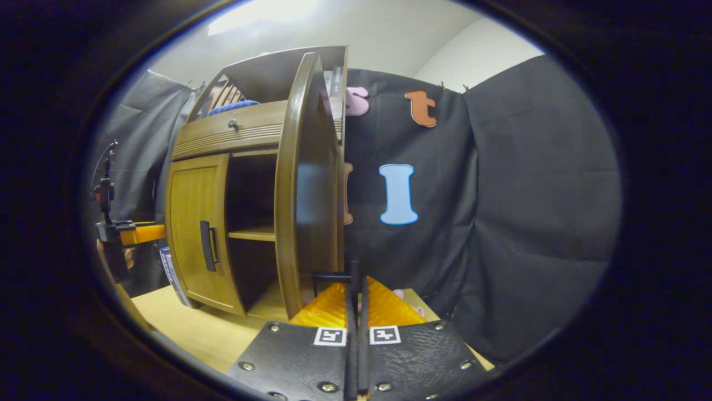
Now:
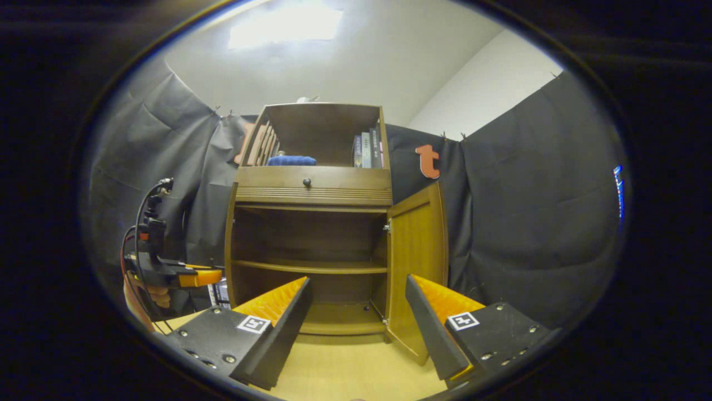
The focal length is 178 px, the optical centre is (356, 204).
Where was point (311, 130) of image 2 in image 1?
[275, 79]
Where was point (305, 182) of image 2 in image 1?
[231, 124]
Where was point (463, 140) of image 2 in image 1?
[466, 92]
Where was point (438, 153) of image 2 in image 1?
[434, 101]
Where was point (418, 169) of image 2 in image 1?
[408, 115]
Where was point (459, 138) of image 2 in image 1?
[461, 90]
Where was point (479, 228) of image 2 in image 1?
[486, 192]
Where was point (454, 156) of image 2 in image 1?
[454, 106]
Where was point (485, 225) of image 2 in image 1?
[493, 190]
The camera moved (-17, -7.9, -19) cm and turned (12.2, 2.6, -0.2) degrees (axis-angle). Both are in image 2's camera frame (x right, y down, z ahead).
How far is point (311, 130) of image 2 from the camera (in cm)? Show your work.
In image 1: (275, 79)
Lens distortion: too large to triangulate
Estimated depth ≈ 90.4 cm
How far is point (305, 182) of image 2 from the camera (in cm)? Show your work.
In image 1: (231, 124)
Lens distortion: too large to triangulate
Estimated depth ≈ 54.0 cm
